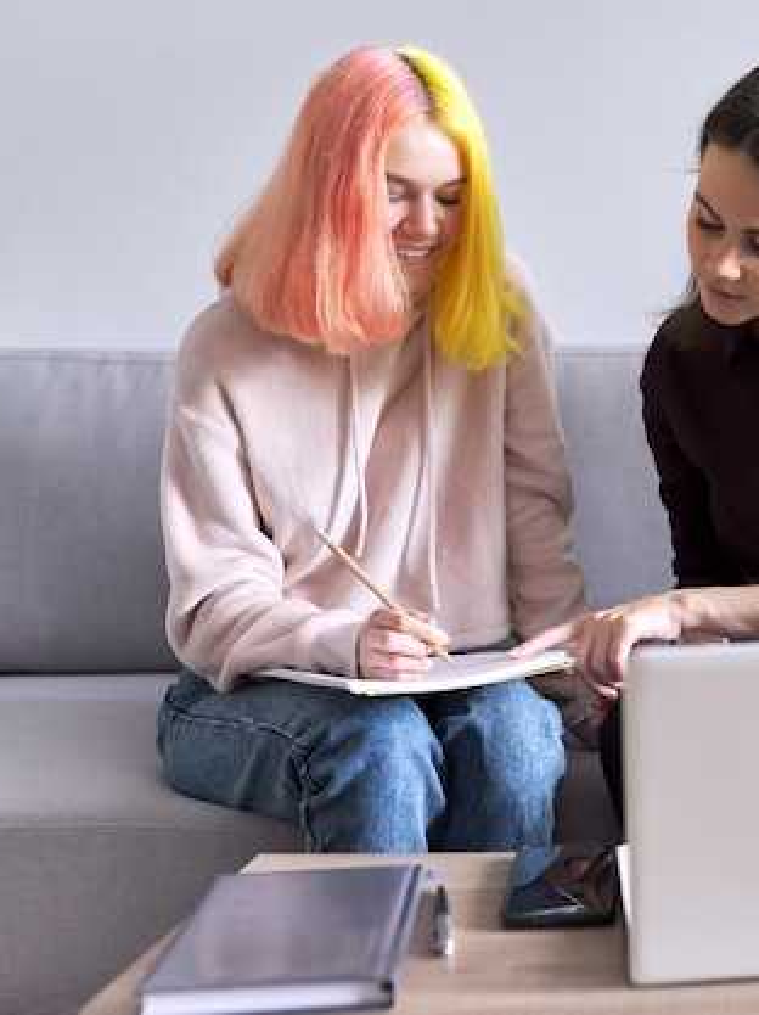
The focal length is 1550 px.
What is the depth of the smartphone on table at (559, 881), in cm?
100.5
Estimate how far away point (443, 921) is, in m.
0.93
